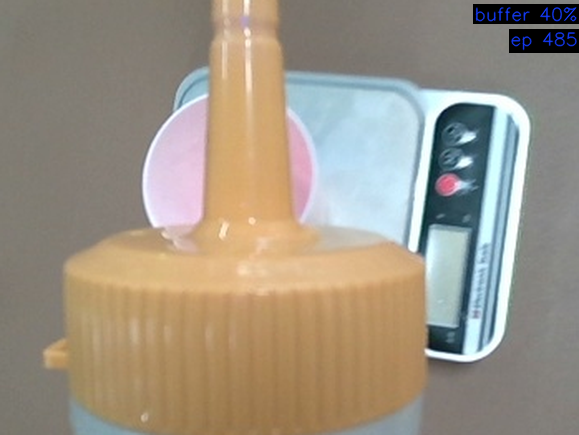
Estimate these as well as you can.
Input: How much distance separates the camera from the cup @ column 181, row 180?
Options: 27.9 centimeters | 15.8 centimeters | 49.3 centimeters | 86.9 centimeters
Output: 27.9 centimeters
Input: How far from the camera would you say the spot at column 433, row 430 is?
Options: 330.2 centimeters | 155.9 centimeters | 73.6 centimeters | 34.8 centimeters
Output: 34.8 centimeters
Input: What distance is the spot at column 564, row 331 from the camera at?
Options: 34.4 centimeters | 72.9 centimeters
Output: 34.4 centimeters
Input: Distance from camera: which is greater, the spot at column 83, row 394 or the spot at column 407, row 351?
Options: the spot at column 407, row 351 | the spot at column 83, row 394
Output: the spot at column 407, row 351
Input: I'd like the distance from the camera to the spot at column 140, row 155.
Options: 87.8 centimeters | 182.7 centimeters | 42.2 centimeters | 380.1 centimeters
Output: 42.2 centimeters
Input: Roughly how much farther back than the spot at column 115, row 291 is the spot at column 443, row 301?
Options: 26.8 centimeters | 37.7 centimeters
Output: 26.8 centimeters
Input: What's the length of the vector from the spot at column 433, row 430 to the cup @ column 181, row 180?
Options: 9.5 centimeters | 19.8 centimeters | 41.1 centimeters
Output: 19.8 centimeters
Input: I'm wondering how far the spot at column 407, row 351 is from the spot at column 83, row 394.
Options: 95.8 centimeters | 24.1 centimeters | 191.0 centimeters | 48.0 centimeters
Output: 24.1 centimeters
